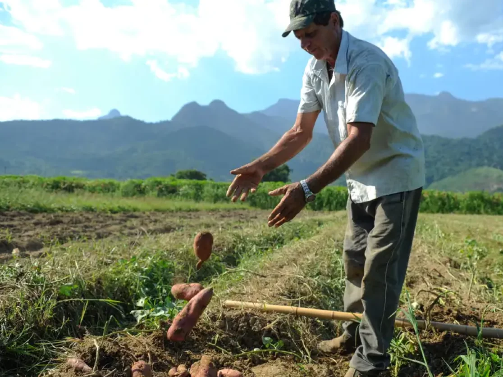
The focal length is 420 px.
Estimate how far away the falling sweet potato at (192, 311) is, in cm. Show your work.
Opposite edges: (208, 287), (171, 341)
Physical span ≈ 36.4 cm
Span in the image = √((208 - 171)² + (341 - 287)²) = 65 px
Distance from the camera = focal length · physical span / span in the image = 420 · 36.4 / 65 = 235.2 cm
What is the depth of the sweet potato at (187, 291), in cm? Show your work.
Opposite edges: (170, 289), (203, 288)
Physical span ≈ 20.7 cm
Span in the image = √((203 - 170)² + (289 - 288)²) = 33 px
Distance from the camera = focal length · physical span / span in the image = 420 · 20.7 / 33 = 263.5 cm
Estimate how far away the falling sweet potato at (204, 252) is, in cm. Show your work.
Opposite edges: (200, 231), (199, 268)
Physical span ≈ 27.1 cm
Span in the image = √((200 - 199)² + (268 - 231)²) = 37 px
Distance from the camera = focal length · physical span / span in the image = 420 · 27.1 / 37 = 307.6 cm
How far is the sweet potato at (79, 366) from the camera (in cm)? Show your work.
Opposite edges: (67, 358), (92, 371)
Physical span ≈ 12.9 cm
Span in the image = √((92 - 67)² + (371 - 358)²) = 28 px
Distance from the camera = focal length · physical span / span in the image = 420 · 12.9 / 28 = 193.5 cm
